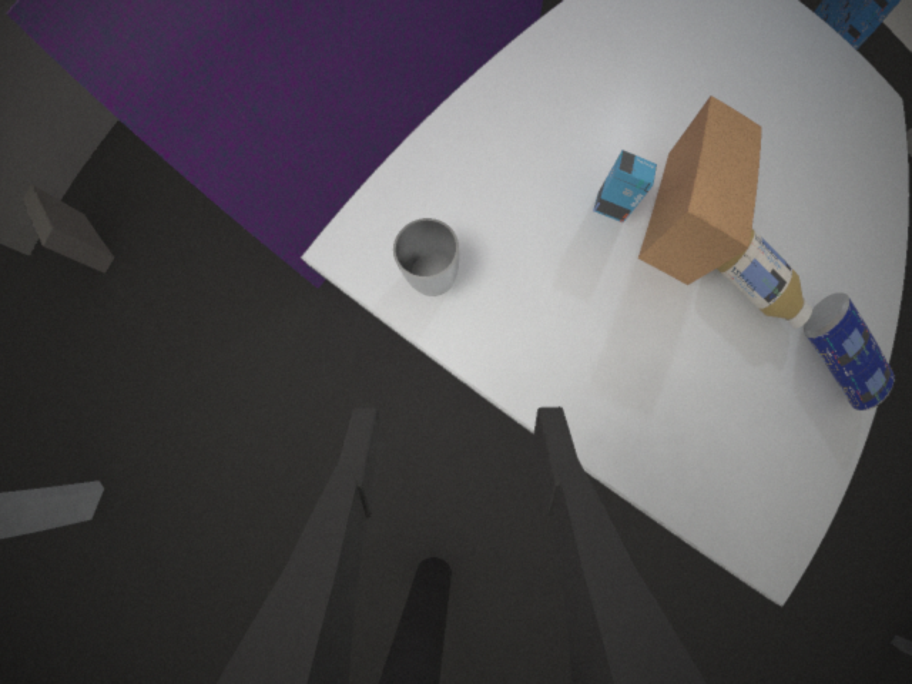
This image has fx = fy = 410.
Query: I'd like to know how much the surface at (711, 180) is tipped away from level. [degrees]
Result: ~0 deg.
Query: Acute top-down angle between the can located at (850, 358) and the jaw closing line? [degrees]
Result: ~46 deg.
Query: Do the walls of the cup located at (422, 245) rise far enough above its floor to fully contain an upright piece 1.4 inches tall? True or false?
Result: True.
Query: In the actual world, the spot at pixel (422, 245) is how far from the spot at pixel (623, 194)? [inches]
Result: ~7.0 inches.
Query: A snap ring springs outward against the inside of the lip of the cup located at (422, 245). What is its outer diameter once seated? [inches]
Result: ~1.7 inches.
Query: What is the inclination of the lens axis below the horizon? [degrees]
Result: ~81 deg.
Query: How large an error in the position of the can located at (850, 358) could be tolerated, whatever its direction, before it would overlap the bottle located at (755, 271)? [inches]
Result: ~0.8 inches.
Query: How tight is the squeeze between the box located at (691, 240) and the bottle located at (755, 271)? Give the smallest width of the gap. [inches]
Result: ~0.4 inches.
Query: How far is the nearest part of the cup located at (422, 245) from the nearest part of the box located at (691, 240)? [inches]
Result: ~6.5 inches.
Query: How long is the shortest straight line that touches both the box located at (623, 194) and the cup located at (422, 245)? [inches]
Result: ~5.5 inches.
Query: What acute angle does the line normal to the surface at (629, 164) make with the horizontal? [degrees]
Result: ~89 deg.
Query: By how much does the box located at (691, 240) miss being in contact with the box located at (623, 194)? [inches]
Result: ~1.0 inches.
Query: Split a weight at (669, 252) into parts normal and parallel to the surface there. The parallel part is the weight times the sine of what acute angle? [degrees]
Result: ~90 deg.
